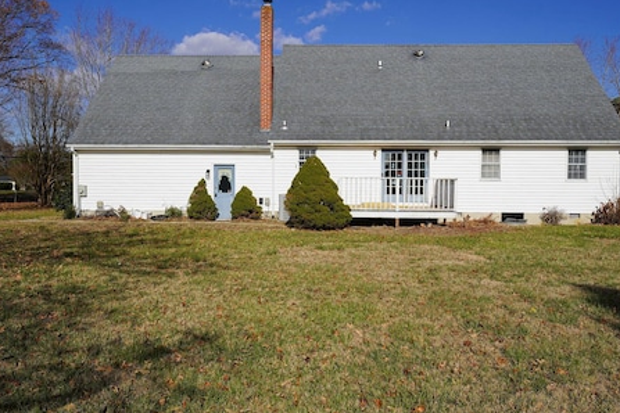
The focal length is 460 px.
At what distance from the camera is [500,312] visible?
5889 mm

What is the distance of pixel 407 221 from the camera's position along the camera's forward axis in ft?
54.9

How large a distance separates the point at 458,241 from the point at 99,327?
9159 mm

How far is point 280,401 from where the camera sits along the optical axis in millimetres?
3709

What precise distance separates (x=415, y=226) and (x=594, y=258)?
6291 mm

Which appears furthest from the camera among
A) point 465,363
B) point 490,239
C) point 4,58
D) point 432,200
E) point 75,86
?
point 75,86

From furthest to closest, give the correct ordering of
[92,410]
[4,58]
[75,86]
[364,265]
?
[75,86] → [4,58] → [364,265] → [92,410]

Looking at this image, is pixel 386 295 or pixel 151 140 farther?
pixel 151 140

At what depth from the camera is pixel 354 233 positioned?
13.8 metres

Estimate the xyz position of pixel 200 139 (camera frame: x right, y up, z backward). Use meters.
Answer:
(-4.14, 2.57, -17.92)

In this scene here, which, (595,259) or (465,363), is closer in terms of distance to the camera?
(465,363)

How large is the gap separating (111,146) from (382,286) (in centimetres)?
1417

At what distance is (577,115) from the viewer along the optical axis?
16.4 metres

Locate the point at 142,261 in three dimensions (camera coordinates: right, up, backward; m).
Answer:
(-3.32, -1.09, -9.47)

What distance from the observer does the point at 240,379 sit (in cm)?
410

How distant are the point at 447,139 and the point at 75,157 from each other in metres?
14.1

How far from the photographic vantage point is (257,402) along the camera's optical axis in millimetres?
3690

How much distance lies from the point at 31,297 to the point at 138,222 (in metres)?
10.5

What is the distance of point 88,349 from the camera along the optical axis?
4.81m

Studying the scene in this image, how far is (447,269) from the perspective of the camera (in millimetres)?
8607

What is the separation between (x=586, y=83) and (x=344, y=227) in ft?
38.1

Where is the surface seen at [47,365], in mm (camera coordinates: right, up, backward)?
(-2409, -1464, -4448)

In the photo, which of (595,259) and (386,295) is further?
(595,259)
